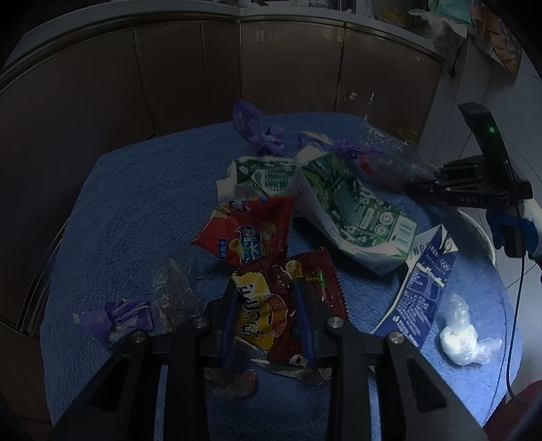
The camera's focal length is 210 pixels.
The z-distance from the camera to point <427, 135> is 68.7 cm.
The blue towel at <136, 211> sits 22.1 cm from the camera.
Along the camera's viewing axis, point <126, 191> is 24.5 cm out.
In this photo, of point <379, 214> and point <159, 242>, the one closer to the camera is point <379, 214>.
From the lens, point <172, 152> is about 29.7 cm away.
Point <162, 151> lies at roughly 30.1 cm from the camera.
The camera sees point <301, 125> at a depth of 34.9 cm.
